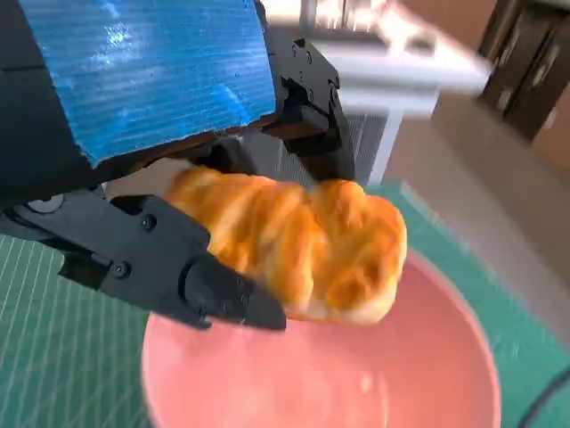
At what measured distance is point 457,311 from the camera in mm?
224

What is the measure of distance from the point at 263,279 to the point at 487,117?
3.300m

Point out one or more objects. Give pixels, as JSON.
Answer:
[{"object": "bread", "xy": [303, 246]}]

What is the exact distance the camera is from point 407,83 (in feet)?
2.952

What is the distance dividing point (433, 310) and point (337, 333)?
2.80 inches

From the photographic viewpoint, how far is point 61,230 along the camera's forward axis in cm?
6.7

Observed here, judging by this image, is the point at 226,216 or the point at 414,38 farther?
the point at 414,38

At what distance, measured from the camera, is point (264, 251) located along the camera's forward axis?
13.9 cm

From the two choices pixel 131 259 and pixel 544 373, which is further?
pixel 544 373

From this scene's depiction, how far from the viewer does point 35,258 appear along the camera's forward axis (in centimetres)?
34.0

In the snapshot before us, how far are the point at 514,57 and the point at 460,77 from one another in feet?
7.445

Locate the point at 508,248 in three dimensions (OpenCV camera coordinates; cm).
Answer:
(104.7, 14.9, 161.1)

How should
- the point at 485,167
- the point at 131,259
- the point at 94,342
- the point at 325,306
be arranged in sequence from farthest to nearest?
the point at 485,167 → the point at 94,342 → the point at 325,306 → the point at 131,259

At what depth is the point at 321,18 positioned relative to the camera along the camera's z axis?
39.48 inches

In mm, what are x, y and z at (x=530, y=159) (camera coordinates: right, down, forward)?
(1634, -378, 2293)

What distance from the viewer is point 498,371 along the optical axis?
297 millimetres

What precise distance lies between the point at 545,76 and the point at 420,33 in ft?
5.894

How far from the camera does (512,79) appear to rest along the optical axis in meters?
2.566
